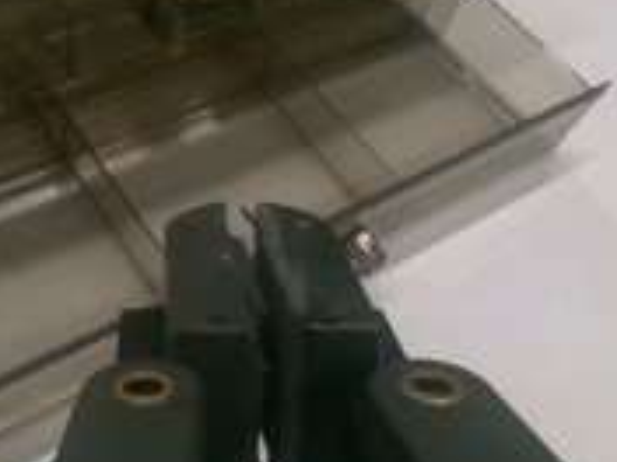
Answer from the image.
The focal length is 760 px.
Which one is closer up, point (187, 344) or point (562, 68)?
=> Point (187, 344).
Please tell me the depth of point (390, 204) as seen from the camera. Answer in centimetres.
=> ~20.7 centimeters.
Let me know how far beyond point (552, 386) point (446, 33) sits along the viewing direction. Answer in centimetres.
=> ~7.1 centimeters.
